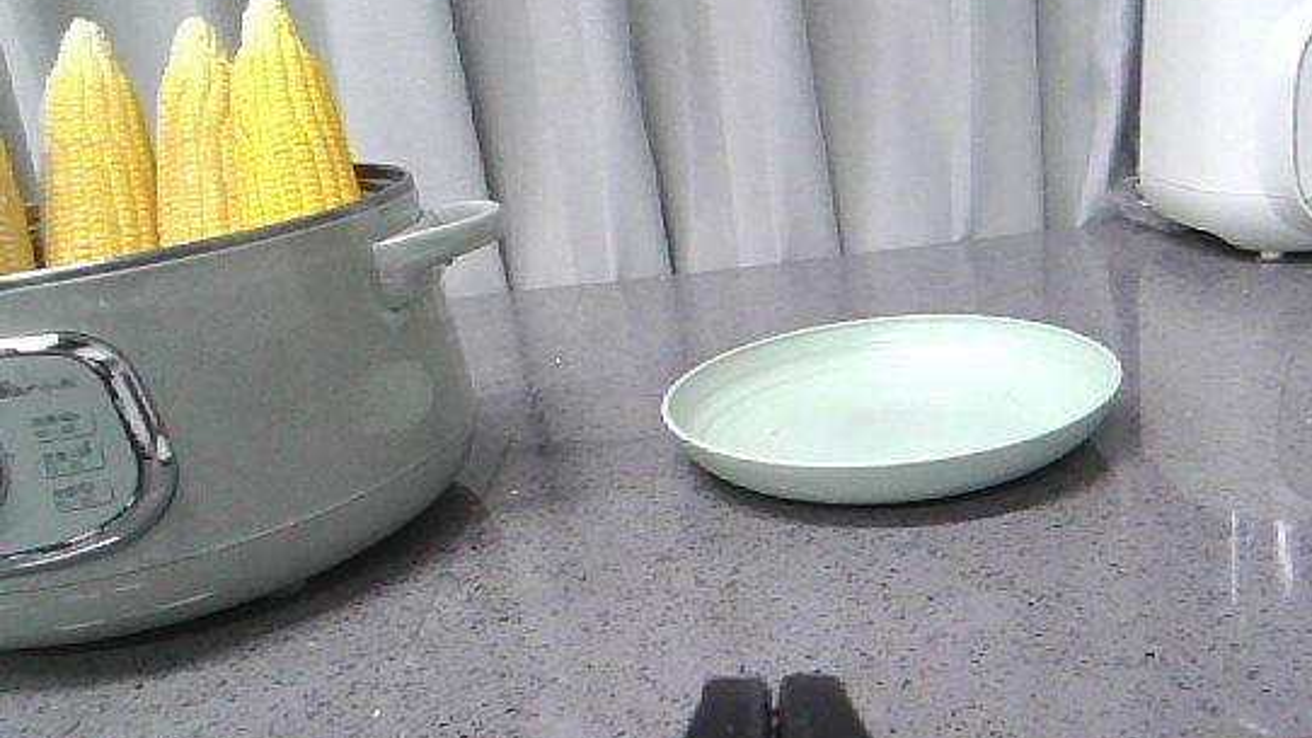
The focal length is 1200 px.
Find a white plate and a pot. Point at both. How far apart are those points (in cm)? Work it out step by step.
White plate: pixel (923, 405), depth: about 55.7 cm
Pot: pixel (233, 407), depth: about 40.1 cm
Gap in the image plane: about 24.9 cm
Depth gap = 55.7 - 40.1 = 15.6 cm
Total distance = sqrt(gap in the image plane^2 + depth gap^2) = sqrt(24.9^2 + 15.6^2) = 29.4 cm
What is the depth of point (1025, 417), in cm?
52.6
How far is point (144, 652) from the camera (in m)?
0.428
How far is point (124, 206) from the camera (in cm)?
52.4
